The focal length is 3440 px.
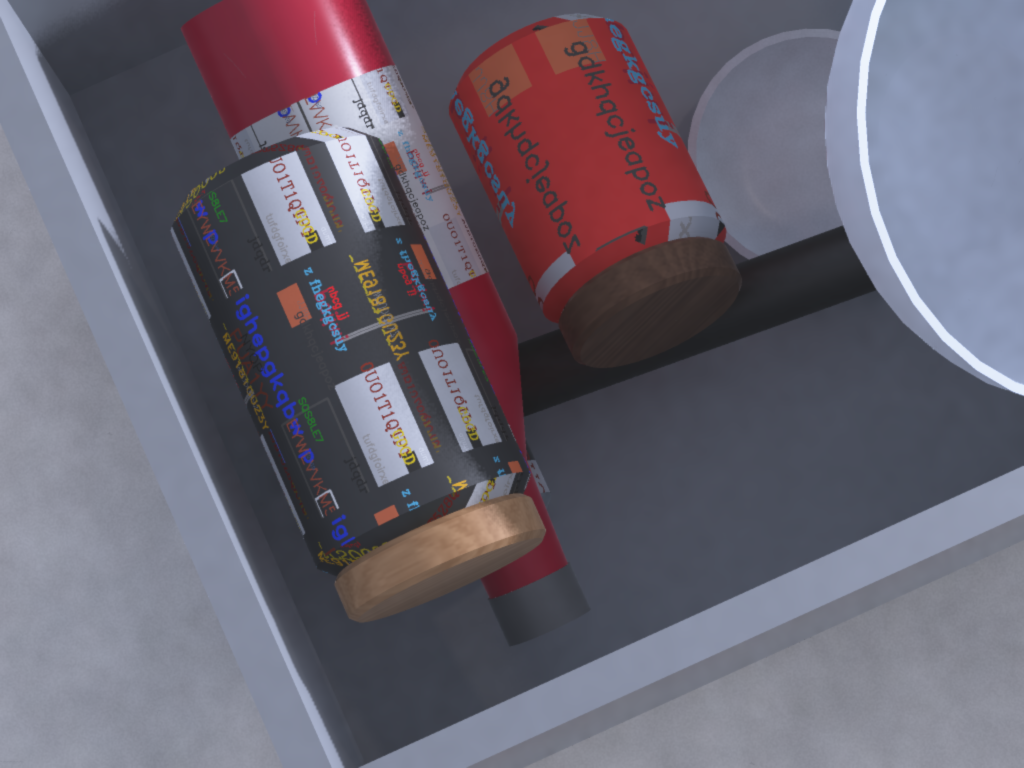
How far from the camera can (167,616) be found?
121.7 centimetres

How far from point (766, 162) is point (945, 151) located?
0.137 m

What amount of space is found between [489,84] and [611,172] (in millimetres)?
54

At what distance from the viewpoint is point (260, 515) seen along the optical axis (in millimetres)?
1219

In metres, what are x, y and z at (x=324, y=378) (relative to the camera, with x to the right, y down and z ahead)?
(-0.056, -0.002, 1.033)

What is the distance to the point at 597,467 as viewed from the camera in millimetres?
1219

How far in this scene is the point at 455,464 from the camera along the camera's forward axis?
3.378 feet

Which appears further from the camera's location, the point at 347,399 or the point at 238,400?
the point at 238,400

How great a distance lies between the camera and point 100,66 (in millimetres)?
1222

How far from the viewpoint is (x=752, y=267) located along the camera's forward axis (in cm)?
116.0

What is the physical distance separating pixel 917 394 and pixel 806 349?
42mm

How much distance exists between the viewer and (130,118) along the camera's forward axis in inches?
48.80

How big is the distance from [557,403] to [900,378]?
5.07 inches

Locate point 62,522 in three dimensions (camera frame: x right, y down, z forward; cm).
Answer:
(-16.0, 4.9, 122.3)

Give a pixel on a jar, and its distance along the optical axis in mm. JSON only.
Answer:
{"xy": [357, 371], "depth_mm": 1031}

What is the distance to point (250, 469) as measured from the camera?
4.006 feet

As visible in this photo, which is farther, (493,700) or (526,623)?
(493,700)
